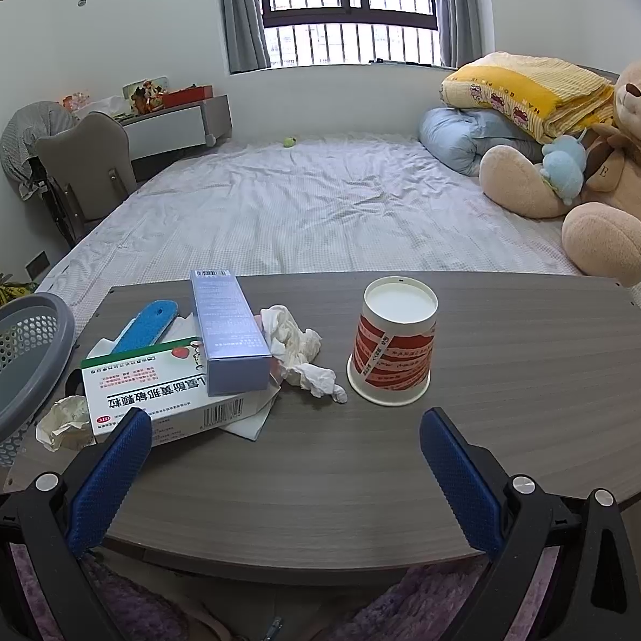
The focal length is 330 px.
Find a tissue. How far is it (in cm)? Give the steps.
Position in the image: (294, 347)
Edge pixels: (277, 305), (319, 397)
Size in the image = √((319 - 277)² + (397 - 305)²) = 101 px
Physical size ≈ 8.4 cm
Depth = focal length · physical size / size in the image = 330 · 8.4 / 101 = 27.4 cm
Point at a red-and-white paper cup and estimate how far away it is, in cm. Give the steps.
Position in the image: (391, 359)
Edge pixels: (356, 332), (432, 350)
Size in the image = √((432 - 356)² + (350 - 332)²) = 78 px
Physical size ≈ 5.7 cm
Depth = focal length · physical size / size in the image = 330 · 5.7 / 78 = 24.1 cm
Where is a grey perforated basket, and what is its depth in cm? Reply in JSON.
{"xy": [18, 352], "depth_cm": 42.6}
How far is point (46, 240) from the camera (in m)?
1.453
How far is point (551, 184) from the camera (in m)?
0.646
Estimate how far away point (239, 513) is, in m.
0.201
